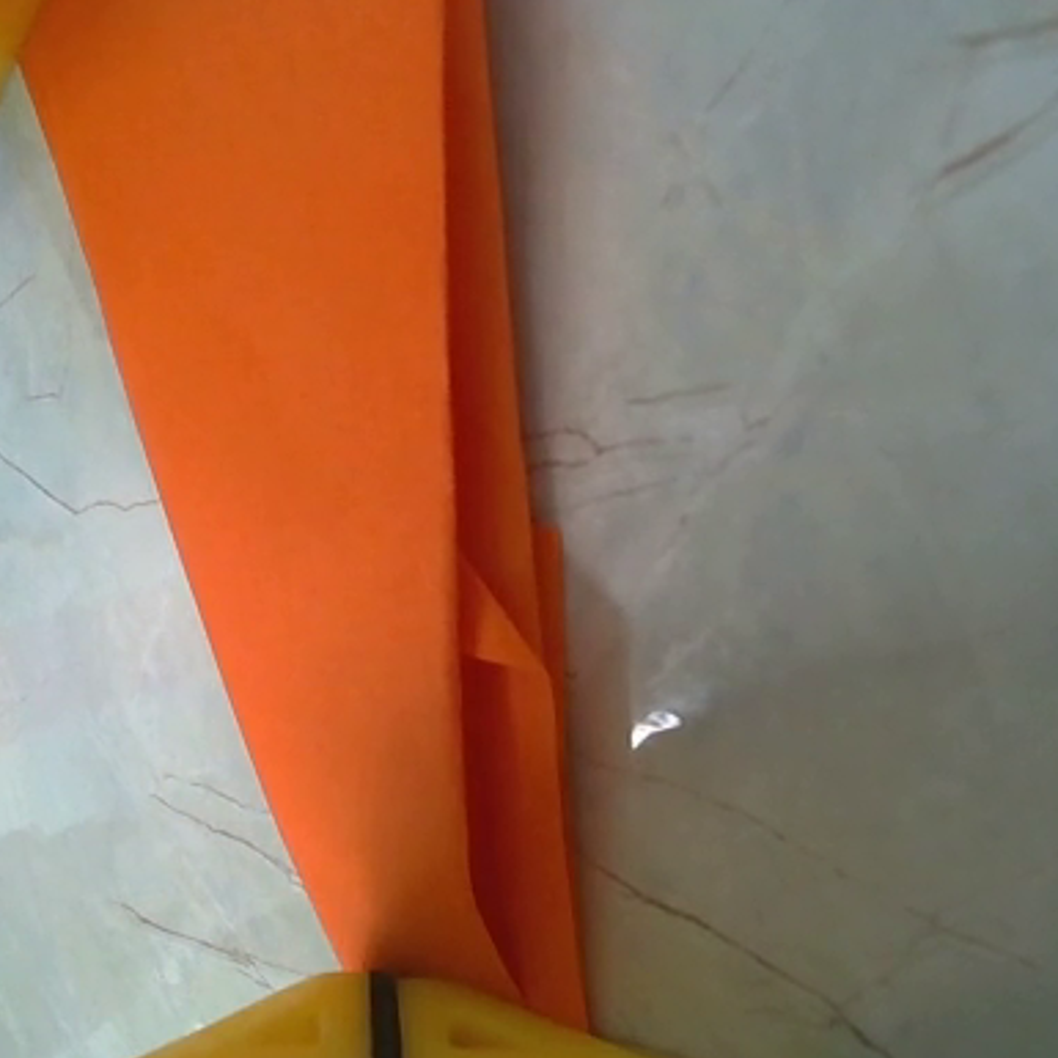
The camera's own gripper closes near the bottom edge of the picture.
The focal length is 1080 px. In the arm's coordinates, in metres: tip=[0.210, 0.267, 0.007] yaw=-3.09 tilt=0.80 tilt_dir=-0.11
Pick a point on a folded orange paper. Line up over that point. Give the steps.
Folded orange paper: at (336, 457)
Going straight down, the gripper lands at: (410, 1019)
Offset right in the picture ≈ -0.003 m
Offset up in the picture ≈ 0.049 m
Picture right, in the arm's axes = (cos(yaw), sin(yaw)) = (cos(-3.09), sin(-3.09)) = (-0.999, -0.052)
Picture up, in the arm's axes = (-sin(yaw), cos(yaw)) = (0.052, -0.999)
Move = offset right * picture right + offset up * picture up = -0.003 * (-0.999, -0.052) + 0.049 * (0.052, -0.999) = (0.006, -0.049) m
New position = tip + move = (0.210, 0.267) + (0.006, -0.049) = (0.216, 0.218) m
Distance to move = sqrt(0.006^2 + (-0.049)^2) = 0.049 m
Lined up before moving (within 0.02 m)? 0.049 >= 0.02, so no
